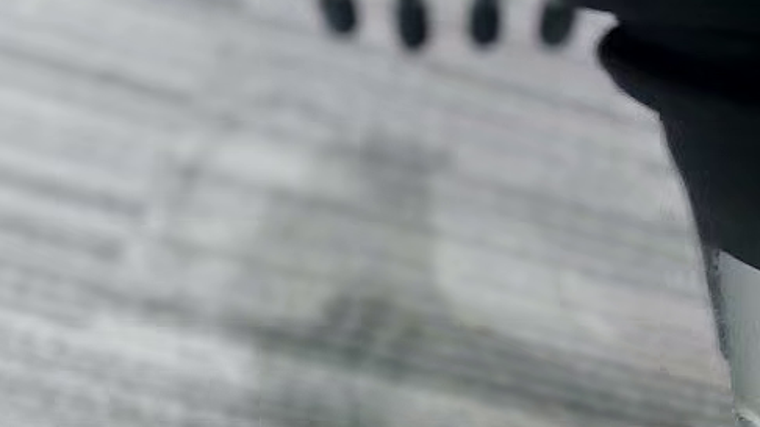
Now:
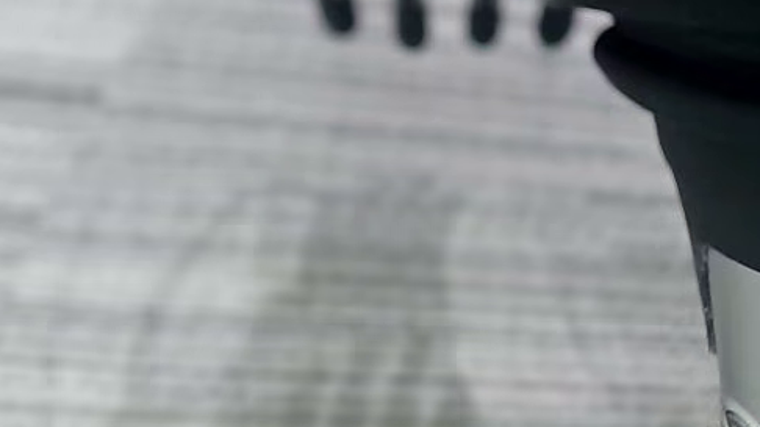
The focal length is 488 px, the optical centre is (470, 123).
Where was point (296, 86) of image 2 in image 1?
hidden
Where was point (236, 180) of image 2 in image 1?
[352, 97]
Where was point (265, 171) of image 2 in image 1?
[376, 94]
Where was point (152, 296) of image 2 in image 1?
[283, 179]
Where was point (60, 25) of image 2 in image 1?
out of view
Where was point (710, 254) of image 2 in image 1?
on the gripper
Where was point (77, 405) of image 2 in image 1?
[225, 251]
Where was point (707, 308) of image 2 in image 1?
on the gripper
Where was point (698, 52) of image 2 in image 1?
on the gripper
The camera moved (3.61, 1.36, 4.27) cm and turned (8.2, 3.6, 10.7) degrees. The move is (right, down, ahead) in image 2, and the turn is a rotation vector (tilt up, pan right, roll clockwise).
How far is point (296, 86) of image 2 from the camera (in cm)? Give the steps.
Match in image 1: hidden, so can't triangulate
Depth ≈ 31.9 cm
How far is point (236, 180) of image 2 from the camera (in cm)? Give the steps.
Match in image 1: (352, 97)
Lens distortion: small
With the camera's turn undone = (352, 97) rotated by (-8.2, -3.6, -10.7) degrees = (322, 193)
Parallax in x = 322 - 236 = 86 px
Pixels from centre = 322 - 470 = -148 px
Depth = (focal length · move right - pixels from centre · move ahead) / parallax = (488 · 3.61 - (-148) · 4.27) / 86 = (1761.68 - (-631.96)) / 86 = 2393.64 / 86 = 27.8 cm
